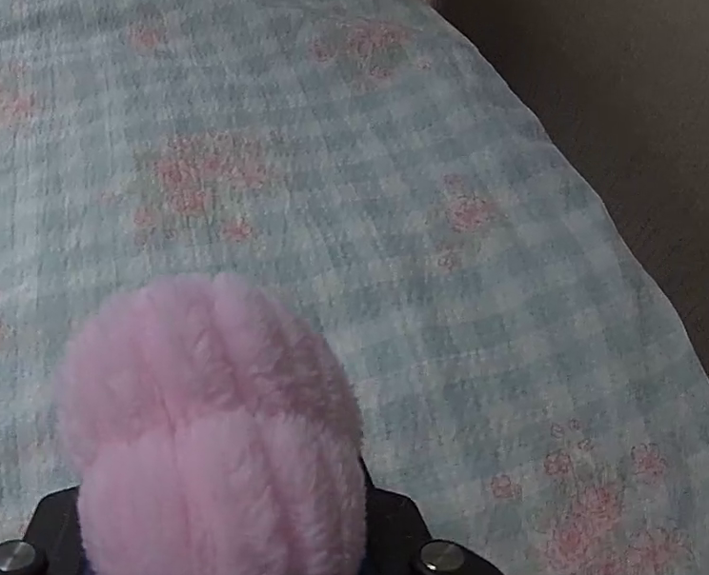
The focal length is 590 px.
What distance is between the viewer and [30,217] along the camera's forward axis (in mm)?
193

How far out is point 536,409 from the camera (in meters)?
0.172

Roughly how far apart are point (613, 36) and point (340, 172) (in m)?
0.280

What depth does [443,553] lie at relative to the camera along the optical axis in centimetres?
8.3

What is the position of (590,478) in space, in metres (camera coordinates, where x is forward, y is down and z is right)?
(0.162, 0.056, 0.074)

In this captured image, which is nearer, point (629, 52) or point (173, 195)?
point (173, 195)

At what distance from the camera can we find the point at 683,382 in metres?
0.174

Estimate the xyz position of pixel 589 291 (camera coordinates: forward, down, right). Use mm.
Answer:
(192, 1, 82)

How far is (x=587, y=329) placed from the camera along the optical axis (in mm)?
185

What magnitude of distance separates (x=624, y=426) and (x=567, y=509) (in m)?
0.033

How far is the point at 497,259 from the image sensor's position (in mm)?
200

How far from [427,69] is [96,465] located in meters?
0.226

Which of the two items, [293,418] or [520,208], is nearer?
[293,418]

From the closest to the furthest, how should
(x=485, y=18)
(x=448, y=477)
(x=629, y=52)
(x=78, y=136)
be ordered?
(x=448, y=477) < (x=78, y=136) < (x=629, y=52) < (x=485, y=18)

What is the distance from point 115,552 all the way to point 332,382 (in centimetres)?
4.2

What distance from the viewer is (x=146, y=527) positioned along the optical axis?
0.071 m

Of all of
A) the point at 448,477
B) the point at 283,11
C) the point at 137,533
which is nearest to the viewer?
the point at 137,533

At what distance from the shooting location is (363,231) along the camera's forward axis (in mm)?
203

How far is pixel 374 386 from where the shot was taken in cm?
17.4

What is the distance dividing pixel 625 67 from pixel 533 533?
33.6 cm

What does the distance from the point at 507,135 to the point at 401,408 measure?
0.124 m

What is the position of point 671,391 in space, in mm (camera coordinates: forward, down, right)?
(172, 33, 107)

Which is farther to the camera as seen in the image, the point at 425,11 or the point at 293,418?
the point at 425,11
